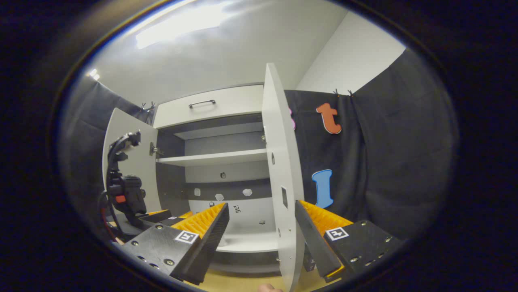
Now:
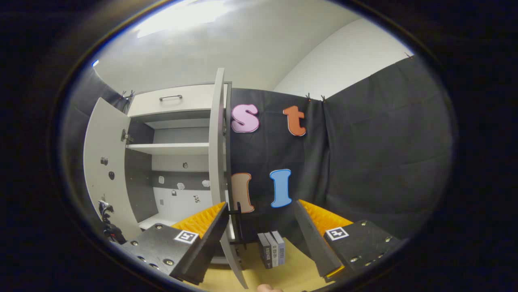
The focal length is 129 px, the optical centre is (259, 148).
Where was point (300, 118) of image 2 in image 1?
[334, 115]
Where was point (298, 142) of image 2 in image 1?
[335, 141]
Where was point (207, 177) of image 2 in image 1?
[247, 186]
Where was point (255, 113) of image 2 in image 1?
[289, 114]
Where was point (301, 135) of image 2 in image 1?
[337, 133]
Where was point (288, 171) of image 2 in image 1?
[329, 171]
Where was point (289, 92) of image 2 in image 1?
[316, 89]
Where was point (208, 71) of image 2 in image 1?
[227, 77]
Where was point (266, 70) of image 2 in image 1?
[285, 70]
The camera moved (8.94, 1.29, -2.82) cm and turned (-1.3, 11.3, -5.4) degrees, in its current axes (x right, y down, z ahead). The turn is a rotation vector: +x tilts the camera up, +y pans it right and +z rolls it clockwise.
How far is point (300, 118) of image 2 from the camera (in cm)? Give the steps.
In image 1: (334, 115)
Lens distortion: too large to triangulate
Estimated depth ≈ 96.7 cm
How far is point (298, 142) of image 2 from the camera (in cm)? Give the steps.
In image 1: (335, 141)
Lens distortion: too large to triangulate
Estimated depth ≈ 90.8 cm
